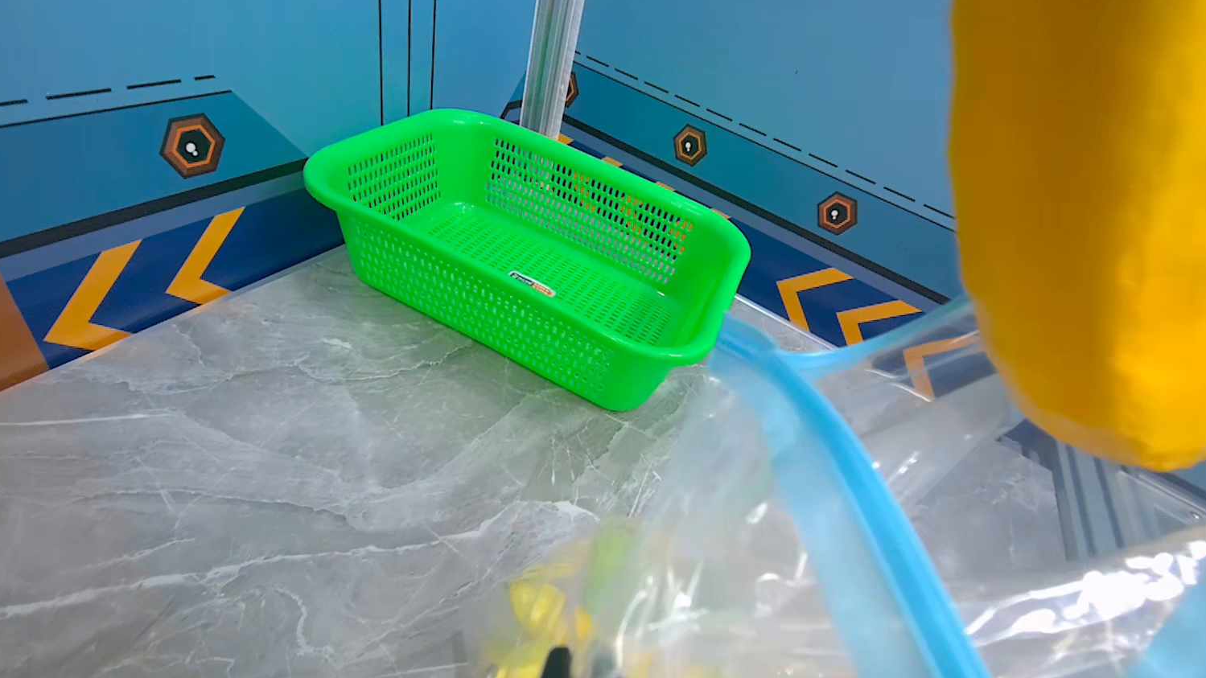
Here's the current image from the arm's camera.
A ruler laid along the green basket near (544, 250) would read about 36.8 cm.
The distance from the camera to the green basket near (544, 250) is 62.5 cm.
